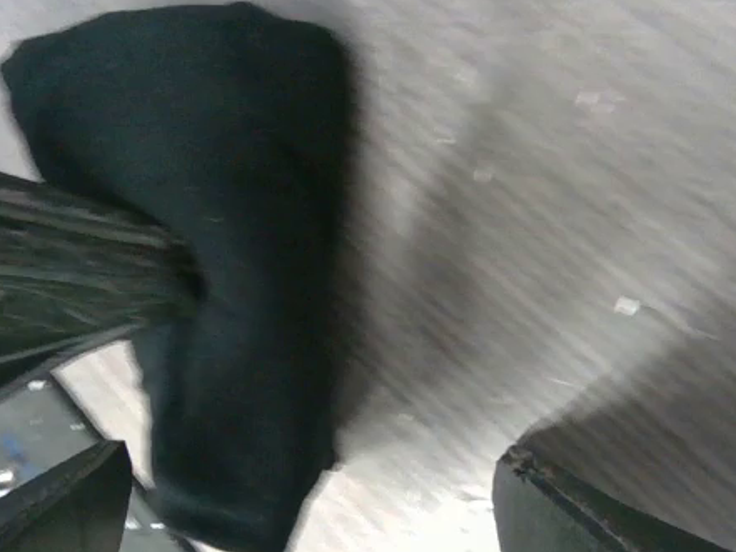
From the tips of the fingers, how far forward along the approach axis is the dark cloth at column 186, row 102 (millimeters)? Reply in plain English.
The axial distance from the jaws to the dark cloth at column 186, row 102 is 41 mm.
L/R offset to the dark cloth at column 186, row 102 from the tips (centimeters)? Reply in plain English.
The lateral shift required before the jaws line up with the dark cloth at column 186, row 102 is 2.2 cm left.
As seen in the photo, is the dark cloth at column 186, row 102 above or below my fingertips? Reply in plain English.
In the photo, the dark cloth at column 186, row 102 is above the fingertips.
